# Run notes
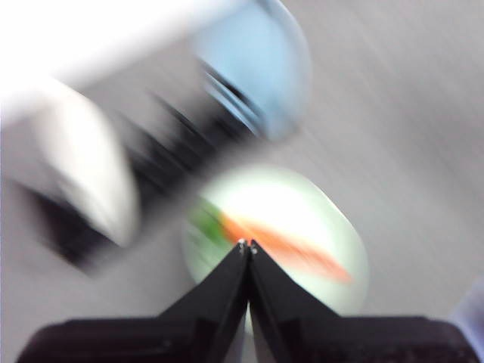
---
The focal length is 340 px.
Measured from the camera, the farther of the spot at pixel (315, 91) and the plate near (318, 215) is the spot at pixel (315, 91).
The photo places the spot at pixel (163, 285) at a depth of 46.8 centimeters.
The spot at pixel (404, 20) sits 71.9 centimeters from the camera.
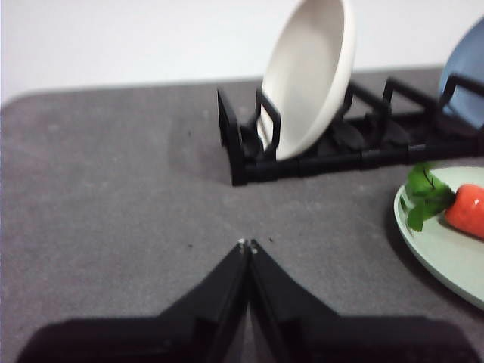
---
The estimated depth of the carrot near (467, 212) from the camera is 29.2 centimeters.
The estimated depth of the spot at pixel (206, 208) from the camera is 34.9 centimeters.
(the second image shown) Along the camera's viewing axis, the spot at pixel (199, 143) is 47.4 centimeters out.
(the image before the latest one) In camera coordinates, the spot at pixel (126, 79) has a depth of 59.9 centimeters.
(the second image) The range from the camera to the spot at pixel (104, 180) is 39.5 centimeters.
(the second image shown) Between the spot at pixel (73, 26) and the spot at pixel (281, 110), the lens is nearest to the spot at pixel (281, 110).
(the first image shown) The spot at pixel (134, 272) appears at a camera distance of 48.3 centimeters.
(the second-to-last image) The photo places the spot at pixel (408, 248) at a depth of 46.9 centimeters.
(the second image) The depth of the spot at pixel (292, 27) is 43.3 centimeters.
